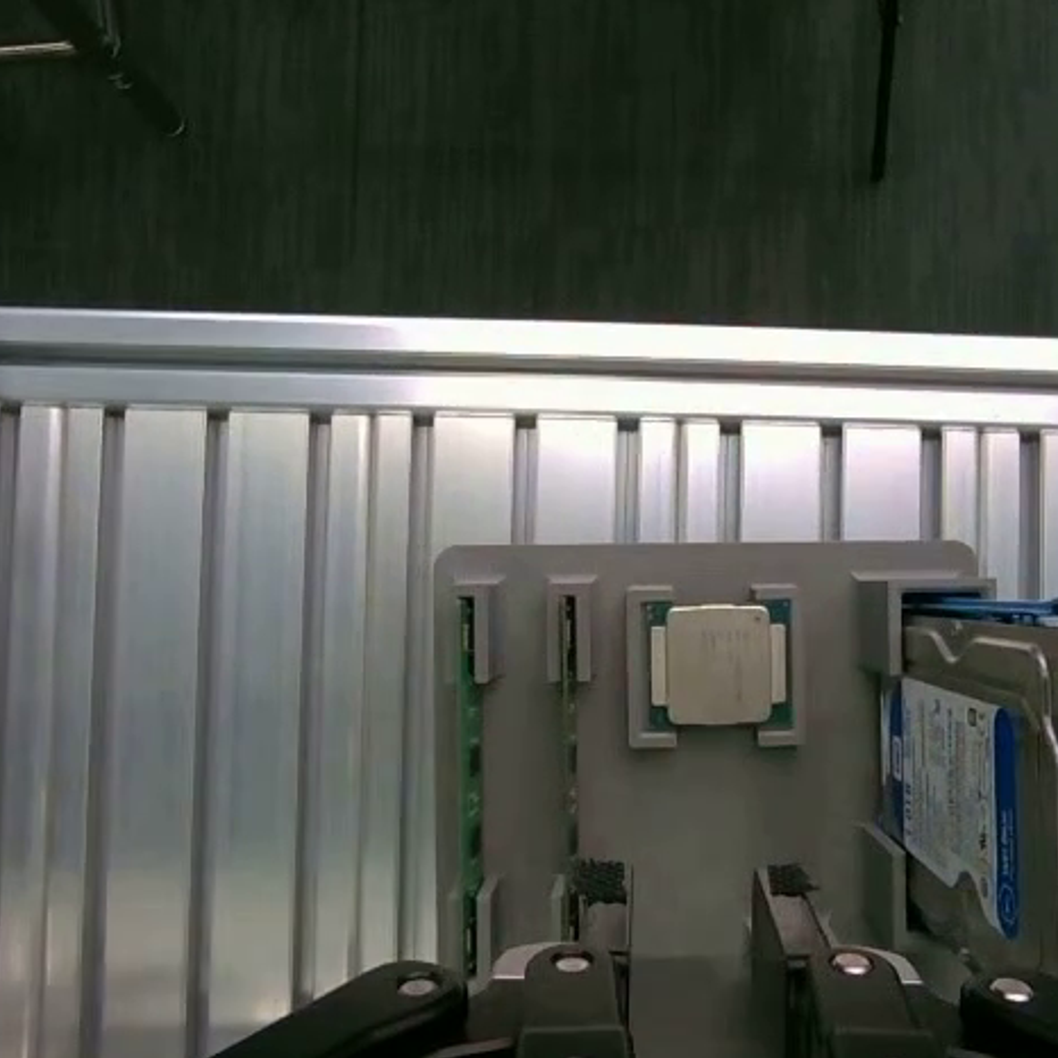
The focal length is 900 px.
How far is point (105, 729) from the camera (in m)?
0.338
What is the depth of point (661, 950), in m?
0.334
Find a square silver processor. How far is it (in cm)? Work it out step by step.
Location: (720, 648)
Opposite edges: (719, 605), (719, 725)
Size in pixels = 725 - 605 = 120 px
Actual size ≈ 4.4 cm
Distance = focal length · actual size / size in pixels = 900 · 4.4 / 120 = 33.0 cm
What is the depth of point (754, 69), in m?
1.223
